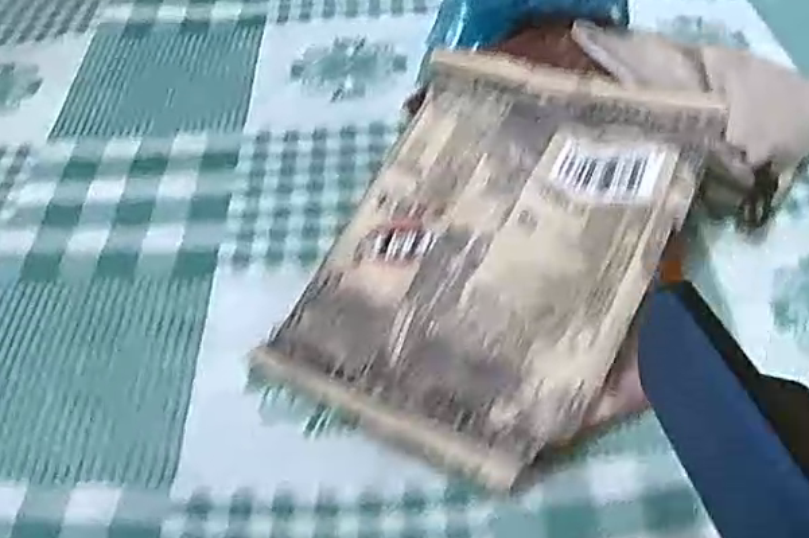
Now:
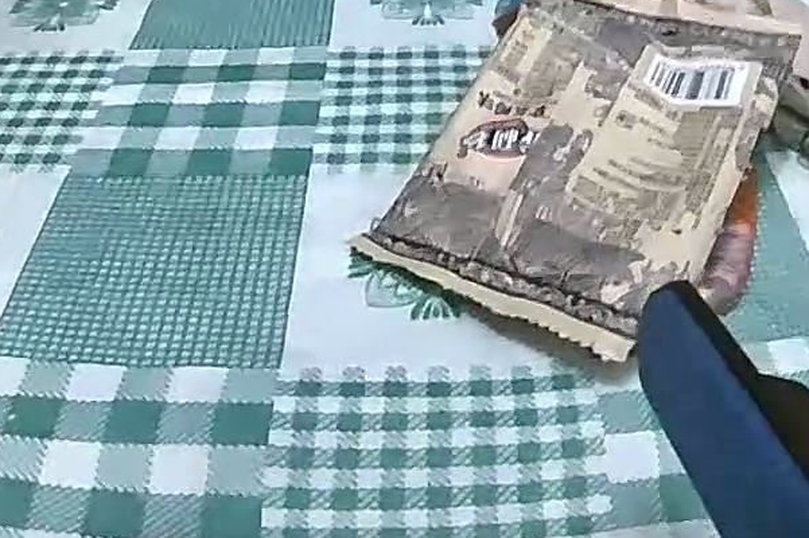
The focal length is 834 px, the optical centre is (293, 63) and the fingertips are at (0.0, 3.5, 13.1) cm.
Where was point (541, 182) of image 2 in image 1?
[435, 293]
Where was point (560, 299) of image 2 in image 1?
[450, 417]
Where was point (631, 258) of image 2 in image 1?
[523, 377]
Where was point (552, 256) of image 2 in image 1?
[442, 374]
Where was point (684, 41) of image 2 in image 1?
[599, 122]
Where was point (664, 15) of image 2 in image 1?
[577, 94]
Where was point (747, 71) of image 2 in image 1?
[663, 158]
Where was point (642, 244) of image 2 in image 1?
[535, 361]
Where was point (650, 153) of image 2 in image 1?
[552, 258]
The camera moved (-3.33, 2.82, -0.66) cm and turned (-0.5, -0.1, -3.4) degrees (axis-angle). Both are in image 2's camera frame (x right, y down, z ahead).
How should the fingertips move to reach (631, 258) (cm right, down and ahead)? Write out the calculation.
Same point in image 1: (523, 377)
Lens distortion: too large to triangulate
Depth by eye: about 19.1 cm
Right of the camera: about 8.4 cm
Down from the camera: about 4.9 cm
Offset = (right, down, depth) - fingertips = (8.4, 4.9, 19.1) - (0.0, 3.5, 13.1) = (8.4, 1.4, 6.0) cm
Between the fingers? no
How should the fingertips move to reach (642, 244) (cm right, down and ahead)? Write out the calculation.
Same point in image 1: (535, 361)
Lens distortion: too large to triangulate
Depth by eye: about 19.3 cm
Right of the camera: about 8.8 cm
Down from the camera: about 4.6 cm
Offset = (right, down, depth) - fingertips = (8.8, 4.6, 19.3) - (0.0, 3.5, 13.1) = (8.8, 1.1, 6.2) cm
Between the fingers? no
